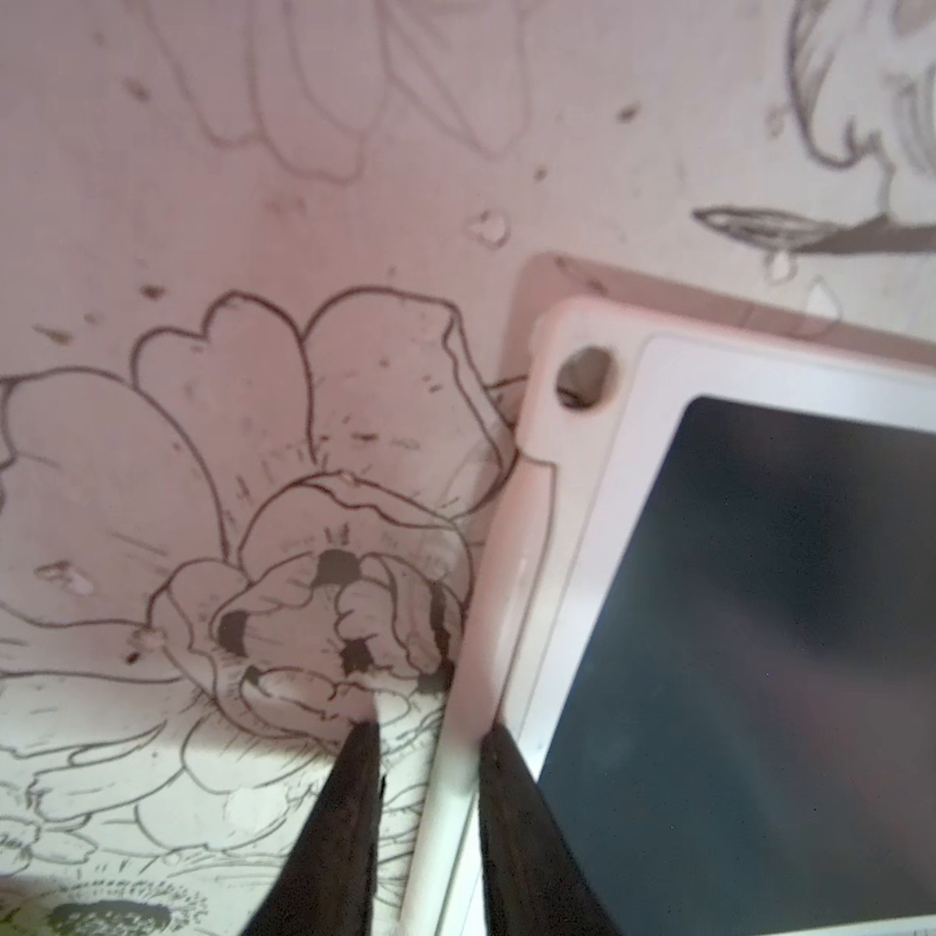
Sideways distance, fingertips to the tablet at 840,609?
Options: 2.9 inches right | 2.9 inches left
2.9 inches right
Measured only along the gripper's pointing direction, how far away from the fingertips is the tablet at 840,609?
0.4 inches
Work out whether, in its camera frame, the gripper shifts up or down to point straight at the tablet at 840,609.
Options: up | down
up
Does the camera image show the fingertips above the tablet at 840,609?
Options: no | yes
no
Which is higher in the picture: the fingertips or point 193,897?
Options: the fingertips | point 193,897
the fingertips
